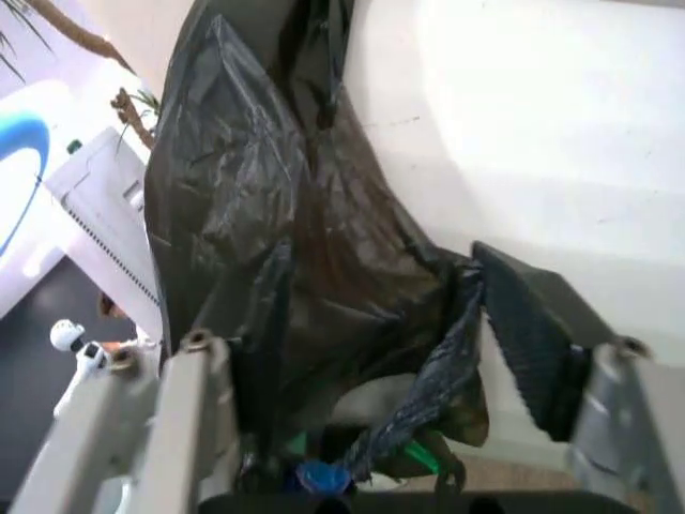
Give me the depth of the point at (134, 242).
Answer: Approximately 1.26 meters
Give me the depth of the point at (131, 209).
Answer: Approximately 1.26 meters
What is the true 3D distance from the point at (131, 209) to the point at (134, 242)?
Answer: Approximately 0.09 meters
